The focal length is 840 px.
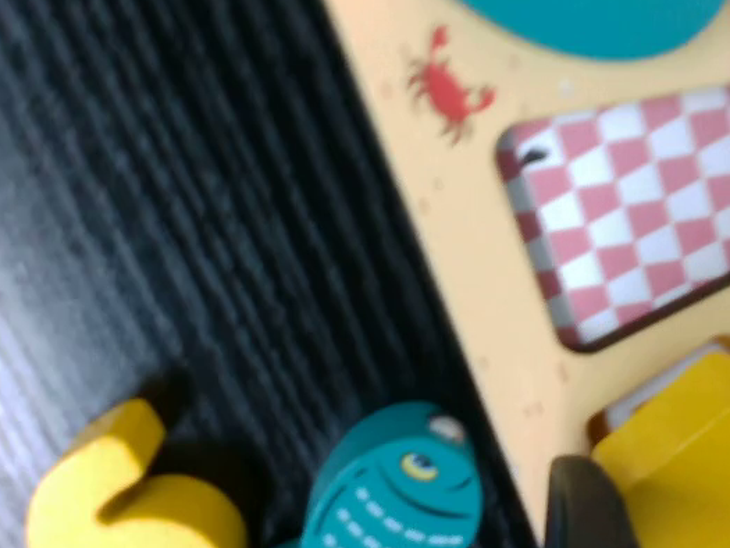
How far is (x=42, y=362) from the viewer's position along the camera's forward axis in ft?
0.439

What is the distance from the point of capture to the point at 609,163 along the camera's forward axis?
11.9cm

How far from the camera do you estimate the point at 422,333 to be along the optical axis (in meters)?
0.130

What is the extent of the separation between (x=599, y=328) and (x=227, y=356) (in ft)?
0.189

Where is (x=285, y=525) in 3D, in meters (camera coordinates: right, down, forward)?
(-0.013, 0.042, 0.141)

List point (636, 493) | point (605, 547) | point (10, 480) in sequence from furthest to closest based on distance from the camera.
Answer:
point (10, 480) → point (636, 493) → point (605, 547)

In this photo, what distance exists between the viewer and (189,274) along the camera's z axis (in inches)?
5.07

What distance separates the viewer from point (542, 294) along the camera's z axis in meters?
0.124

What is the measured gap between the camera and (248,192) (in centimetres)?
12.5

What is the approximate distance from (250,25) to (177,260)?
0.036 metres

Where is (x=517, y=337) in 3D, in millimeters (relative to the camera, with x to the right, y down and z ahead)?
(23, 10, 126)

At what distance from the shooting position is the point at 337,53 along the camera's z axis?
0.391 feet

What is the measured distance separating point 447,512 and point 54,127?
0.080 metres

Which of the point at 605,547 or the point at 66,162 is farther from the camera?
the point at 66,162

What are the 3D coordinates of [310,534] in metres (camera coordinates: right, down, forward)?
(-0.008, 0.039, 0.125)

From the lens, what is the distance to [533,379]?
12.6 centimetres

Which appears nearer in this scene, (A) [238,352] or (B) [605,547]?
(B) [605,547]

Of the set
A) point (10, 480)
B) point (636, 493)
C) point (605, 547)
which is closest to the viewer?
point (605, 547)

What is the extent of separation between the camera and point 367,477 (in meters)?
0.122

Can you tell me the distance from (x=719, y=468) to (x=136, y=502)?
0.273ft

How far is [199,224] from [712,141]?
0.075 metres

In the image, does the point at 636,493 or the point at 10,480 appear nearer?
the point at 636,493
